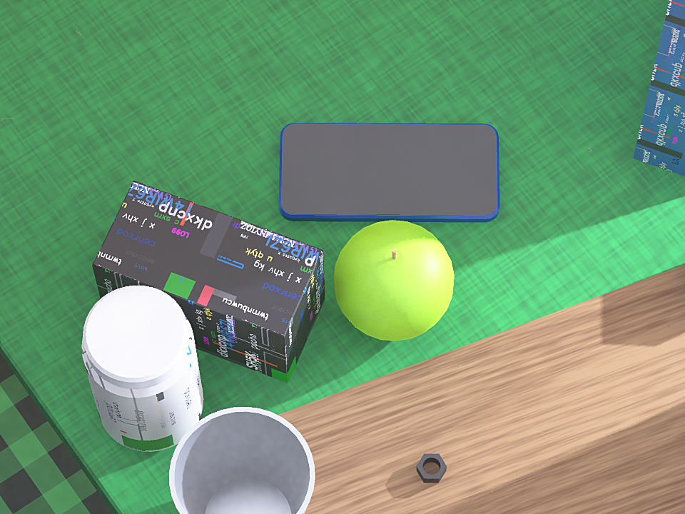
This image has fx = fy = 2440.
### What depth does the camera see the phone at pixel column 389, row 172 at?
Close to 1.57 m.

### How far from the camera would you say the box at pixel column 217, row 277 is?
It's 1.47 m away.

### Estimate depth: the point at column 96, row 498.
2.18 m from the camera.

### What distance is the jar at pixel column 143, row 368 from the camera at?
1.40 m, roughly.

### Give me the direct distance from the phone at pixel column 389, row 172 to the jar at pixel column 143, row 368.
Estimated: 0.25 m.

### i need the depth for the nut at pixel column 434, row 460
Close to 1.49 m.

